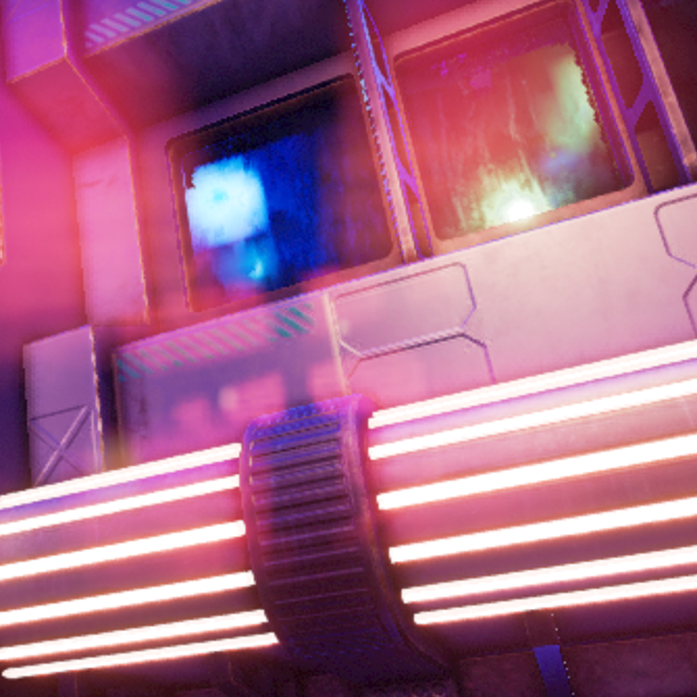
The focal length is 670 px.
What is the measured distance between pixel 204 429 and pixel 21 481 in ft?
2.83

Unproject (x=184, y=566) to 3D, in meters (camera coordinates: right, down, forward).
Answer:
(-0.57, 0.75, 2.24)

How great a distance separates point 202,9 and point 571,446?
9.42 feet

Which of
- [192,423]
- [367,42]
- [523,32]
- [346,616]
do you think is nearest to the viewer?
[346,616]

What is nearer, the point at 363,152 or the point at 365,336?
the point at 365,336

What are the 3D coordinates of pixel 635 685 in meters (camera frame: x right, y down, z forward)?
(1.12, 1.34, 2.73)

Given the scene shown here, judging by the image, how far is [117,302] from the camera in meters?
3.67

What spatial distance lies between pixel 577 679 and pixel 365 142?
2.85m

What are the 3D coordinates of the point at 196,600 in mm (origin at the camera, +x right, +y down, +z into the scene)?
(-528, 864, 2236)

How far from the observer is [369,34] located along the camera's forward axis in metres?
3.64

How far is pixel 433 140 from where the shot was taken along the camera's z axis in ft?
12.2

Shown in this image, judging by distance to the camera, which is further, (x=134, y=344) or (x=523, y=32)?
(x=523, y=32)

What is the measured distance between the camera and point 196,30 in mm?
3533

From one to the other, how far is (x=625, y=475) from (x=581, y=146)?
211 cm

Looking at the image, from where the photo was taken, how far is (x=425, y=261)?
9.30 ft

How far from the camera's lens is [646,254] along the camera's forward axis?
8.63 feet

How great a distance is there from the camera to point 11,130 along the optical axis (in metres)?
3.44

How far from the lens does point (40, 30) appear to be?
3508 mm

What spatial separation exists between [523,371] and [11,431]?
7.30 ft

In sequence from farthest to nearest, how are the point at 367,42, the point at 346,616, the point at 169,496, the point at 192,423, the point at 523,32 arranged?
the point at 523,32
the point at 367,42
the point at 192,423
the point at 169,496
the point at 346,616

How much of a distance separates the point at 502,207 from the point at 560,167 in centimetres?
34

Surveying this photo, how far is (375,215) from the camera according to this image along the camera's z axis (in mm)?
3716

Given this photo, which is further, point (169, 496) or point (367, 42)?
point (367, 42)
